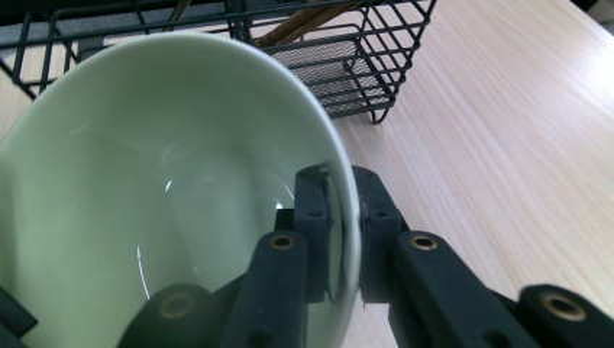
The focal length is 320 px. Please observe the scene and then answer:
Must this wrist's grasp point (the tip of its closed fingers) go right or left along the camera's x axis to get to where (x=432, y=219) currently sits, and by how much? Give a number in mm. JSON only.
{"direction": "right", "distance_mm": 77}

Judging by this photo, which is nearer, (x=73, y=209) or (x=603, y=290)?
(x=73, y=209)

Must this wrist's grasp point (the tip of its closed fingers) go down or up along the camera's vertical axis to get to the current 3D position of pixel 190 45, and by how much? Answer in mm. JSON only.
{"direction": "up", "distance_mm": 50}

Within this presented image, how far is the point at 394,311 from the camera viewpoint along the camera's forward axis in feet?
0.238

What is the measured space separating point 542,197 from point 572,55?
0.634 feet

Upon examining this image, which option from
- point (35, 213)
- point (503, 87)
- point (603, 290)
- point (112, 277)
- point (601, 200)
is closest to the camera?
point (35, 213)

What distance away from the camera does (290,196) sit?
0.520 feet

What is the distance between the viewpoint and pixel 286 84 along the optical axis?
10.1 cm

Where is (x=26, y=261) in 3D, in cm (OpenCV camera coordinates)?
(-8.9, 2.8, 9.9)

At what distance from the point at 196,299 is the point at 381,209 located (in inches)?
1.83

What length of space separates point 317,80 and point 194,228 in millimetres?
165

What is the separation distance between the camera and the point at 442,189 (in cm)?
22.7

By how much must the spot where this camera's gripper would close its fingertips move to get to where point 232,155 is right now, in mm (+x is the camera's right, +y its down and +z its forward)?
(-48, -15, 53)

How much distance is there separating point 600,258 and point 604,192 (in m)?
0.059

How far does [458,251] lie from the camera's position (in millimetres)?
204

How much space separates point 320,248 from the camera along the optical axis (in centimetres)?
7.5

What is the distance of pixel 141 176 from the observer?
0.153 metres

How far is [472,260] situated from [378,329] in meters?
0.078

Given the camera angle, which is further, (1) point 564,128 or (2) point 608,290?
(1) point 564,128

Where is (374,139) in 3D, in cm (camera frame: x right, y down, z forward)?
(5.3, -2.6, 24.6)

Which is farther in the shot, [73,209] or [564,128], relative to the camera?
[564,128]

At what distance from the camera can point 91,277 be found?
4.90 inches

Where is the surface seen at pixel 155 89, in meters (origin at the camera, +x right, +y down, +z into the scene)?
(-0.062, -0.034, 0.128)

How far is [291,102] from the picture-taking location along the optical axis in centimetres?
10.8

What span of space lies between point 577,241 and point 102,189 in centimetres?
28.7

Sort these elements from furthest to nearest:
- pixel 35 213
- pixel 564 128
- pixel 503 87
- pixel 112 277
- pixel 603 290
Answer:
pixel 503 87
pixel 564 128
pixel 603 290
pixel 112 277
pixel 35 213

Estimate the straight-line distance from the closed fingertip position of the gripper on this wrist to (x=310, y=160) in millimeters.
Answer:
16
